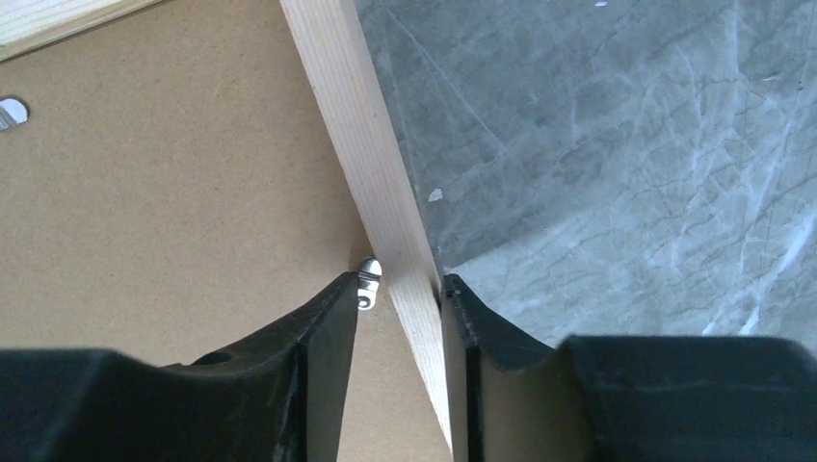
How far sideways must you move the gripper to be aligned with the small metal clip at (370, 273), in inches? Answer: 0.4 in left
